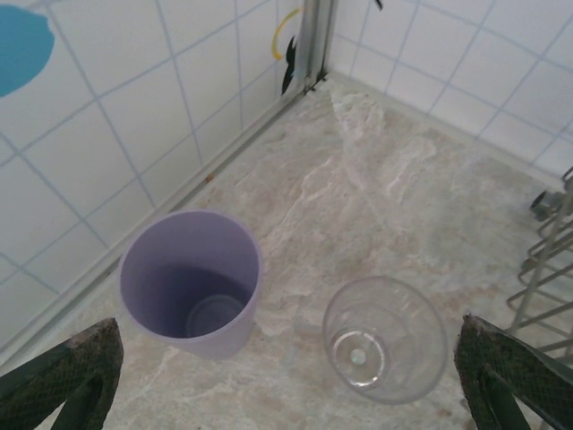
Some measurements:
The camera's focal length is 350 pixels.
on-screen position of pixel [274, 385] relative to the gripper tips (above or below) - below
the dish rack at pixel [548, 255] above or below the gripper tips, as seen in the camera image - above
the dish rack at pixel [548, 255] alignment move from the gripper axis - 0.207 meters right, then 0.082 meters down
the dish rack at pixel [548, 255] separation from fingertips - 0.275 meters
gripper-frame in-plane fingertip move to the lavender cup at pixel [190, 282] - 0.083 meters left, then 0.113 meters down
